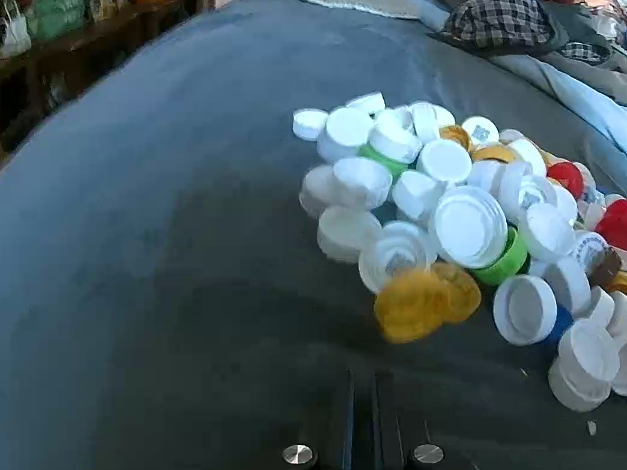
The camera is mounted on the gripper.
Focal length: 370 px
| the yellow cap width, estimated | 3.4cm |
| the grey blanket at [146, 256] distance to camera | 14.6cm |
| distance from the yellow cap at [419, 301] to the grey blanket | 12.1cm |
